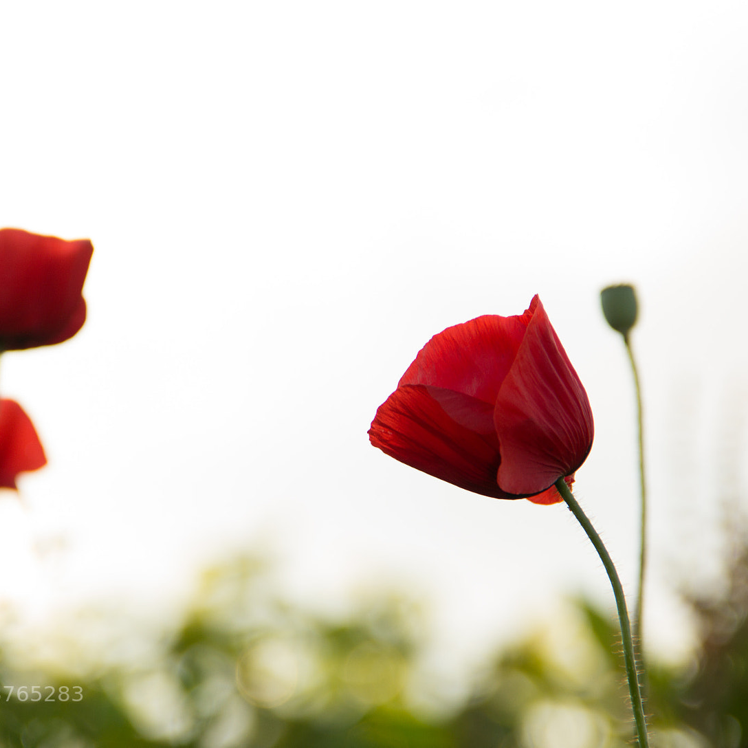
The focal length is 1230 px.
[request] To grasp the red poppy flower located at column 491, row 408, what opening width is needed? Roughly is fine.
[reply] 46 mm
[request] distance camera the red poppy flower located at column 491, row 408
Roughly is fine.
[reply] 265 mm
